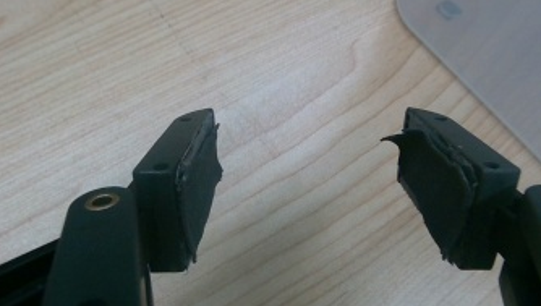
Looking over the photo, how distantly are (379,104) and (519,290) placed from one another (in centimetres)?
10.0

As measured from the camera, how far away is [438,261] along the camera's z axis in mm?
129

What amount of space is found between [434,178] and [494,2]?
0.106 meters

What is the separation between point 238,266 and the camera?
126mm

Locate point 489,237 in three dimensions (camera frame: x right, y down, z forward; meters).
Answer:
(0.049, 0.019, 0.076)

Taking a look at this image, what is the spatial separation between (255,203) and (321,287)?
0.038 meters

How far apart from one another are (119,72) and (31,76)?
3.6cm

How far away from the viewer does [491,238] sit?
76 millimetres

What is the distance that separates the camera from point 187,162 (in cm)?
8.1

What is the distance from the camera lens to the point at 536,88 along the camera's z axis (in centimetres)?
15.4

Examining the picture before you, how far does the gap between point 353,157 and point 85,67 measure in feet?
0.400

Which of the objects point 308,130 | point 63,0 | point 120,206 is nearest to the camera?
point 120,206

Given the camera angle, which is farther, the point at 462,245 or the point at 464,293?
the point at 464,293

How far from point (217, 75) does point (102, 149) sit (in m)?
0.056

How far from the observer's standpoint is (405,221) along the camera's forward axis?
0.134 metres

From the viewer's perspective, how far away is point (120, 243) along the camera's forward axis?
0.062m

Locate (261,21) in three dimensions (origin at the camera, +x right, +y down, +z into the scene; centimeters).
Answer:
(-0.4, -6.4, 16.9)

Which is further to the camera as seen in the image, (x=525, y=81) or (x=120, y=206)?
(x=525, y=81)

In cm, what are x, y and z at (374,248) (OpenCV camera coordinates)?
(3.9, 3.5, 13.0)

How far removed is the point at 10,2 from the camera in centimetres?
16.6

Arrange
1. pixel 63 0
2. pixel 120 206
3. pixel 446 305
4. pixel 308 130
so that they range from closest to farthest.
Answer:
pixel 120 206, pixel 446 305, pixel 308 130, pixel 63 0

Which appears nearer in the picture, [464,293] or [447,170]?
[447,170]

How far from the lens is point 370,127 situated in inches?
5.87
